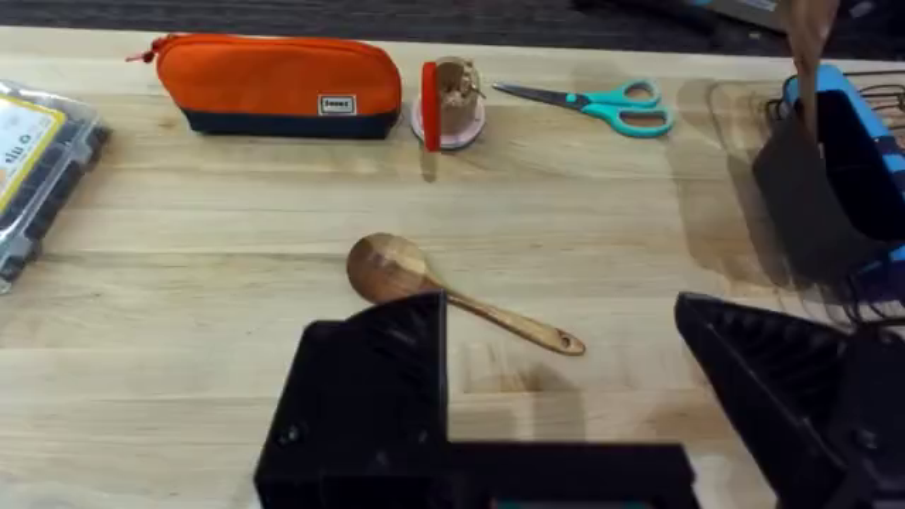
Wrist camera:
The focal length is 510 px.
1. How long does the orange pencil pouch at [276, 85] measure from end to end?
Around 0.23 m
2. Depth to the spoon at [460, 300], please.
Around 0.50 m
